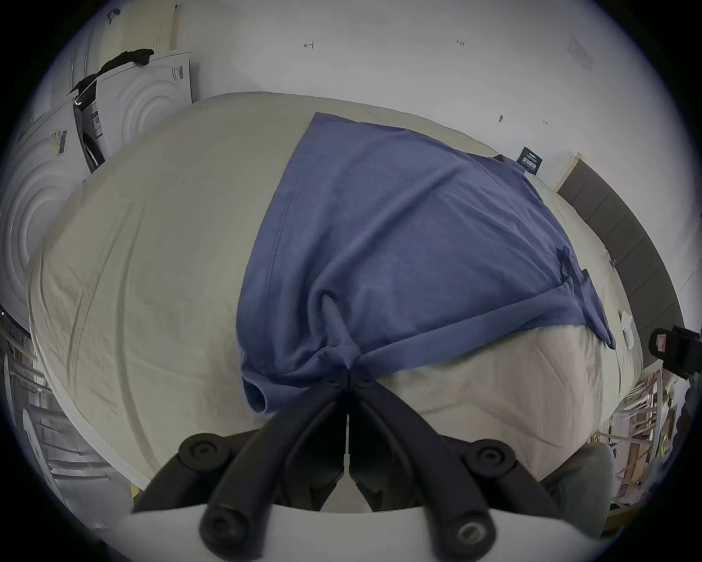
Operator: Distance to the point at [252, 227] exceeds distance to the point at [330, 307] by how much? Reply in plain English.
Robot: About 32 mm further away.
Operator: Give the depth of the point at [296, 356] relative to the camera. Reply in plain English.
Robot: About 113 mm from the camera.
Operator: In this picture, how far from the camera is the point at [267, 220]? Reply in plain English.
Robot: The depth is 172 mm.
